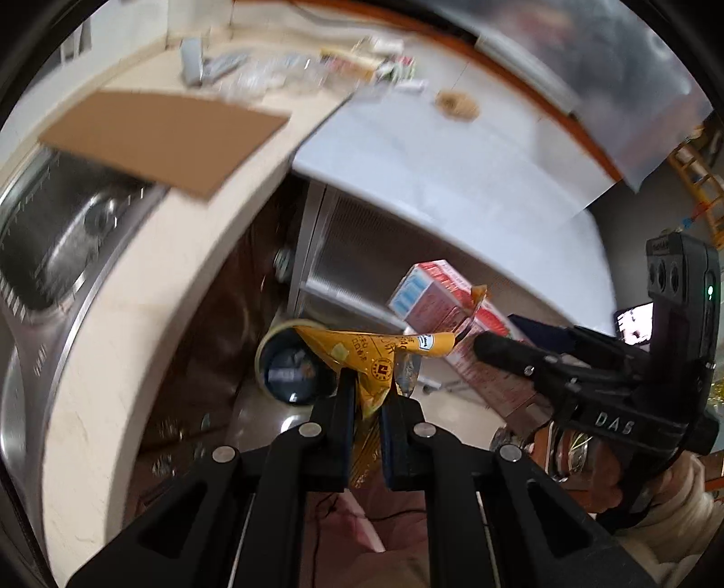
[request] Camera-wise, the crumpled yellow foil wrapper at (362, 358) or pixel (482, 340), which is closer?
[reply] the crumpled yellow foil wrapper at (362, 358)
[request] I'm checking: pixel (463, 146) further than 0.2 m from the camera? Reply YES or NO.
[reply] YES
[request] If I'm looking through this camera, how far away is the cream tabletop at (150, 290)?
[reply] 0.174 m
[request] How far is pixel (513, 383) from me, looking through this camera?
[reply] 0.153 m
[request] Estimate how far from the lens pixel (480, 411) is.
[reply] 1.093 m
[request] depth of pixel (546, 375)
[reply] 0.115 m
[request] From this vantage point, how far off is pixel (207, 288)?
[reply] 0.223 m
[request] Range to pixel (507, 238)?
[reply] 0.327 m
